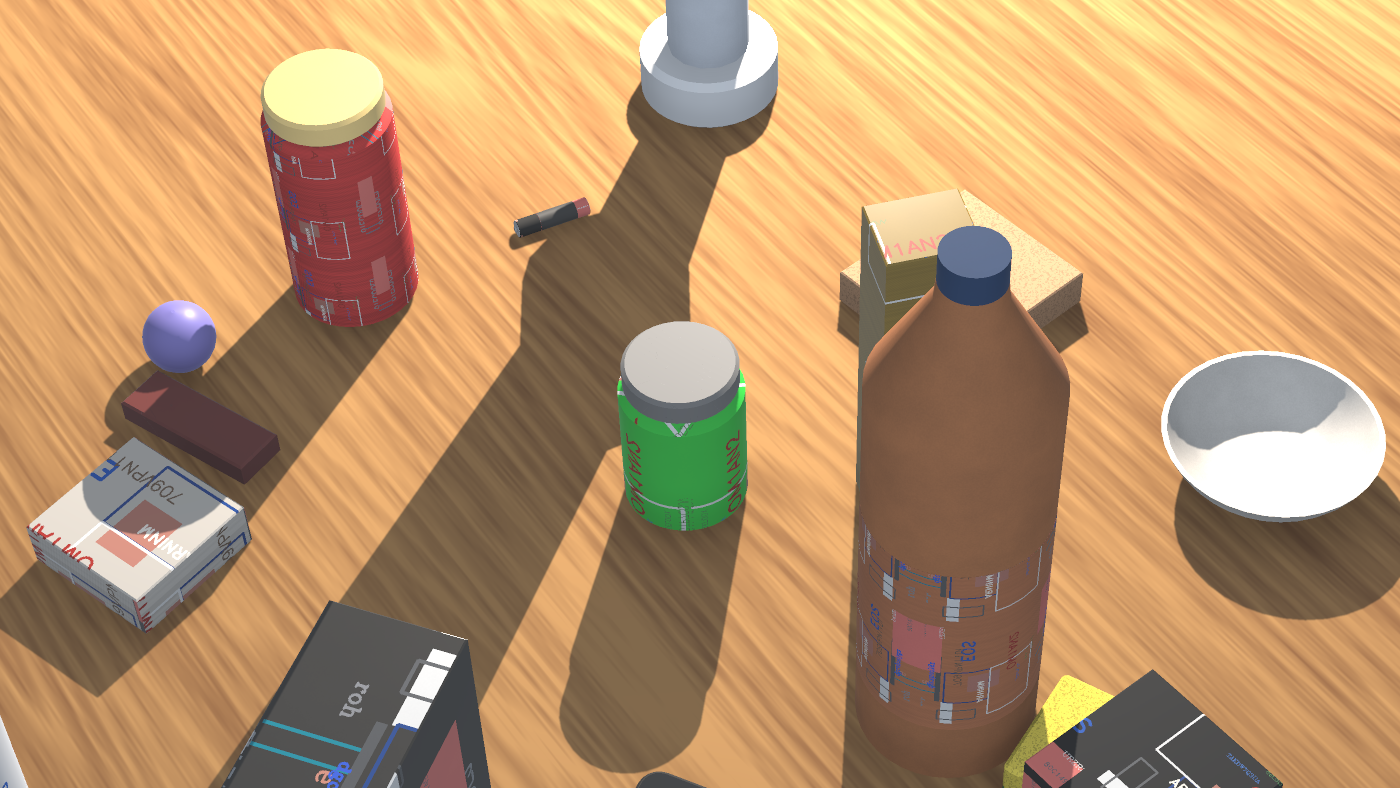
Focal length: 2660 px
What is the distance between the battery seen at x=551, y=217 and the jar seen at x=339, y=187, measured point to point (feet)?
0.5 ft

From the box seen at x=139, y=534, how far is the block seen at x=201, y=427 (feet)?
0.3 ft

What's the as-the-crow-flies distance from the surface at x=1040, y=63 to the surface at x=277, y=196 (feet)?
1.6 ft

Under 10 ft from the camera, the block seen at x=201, y=427?
yes

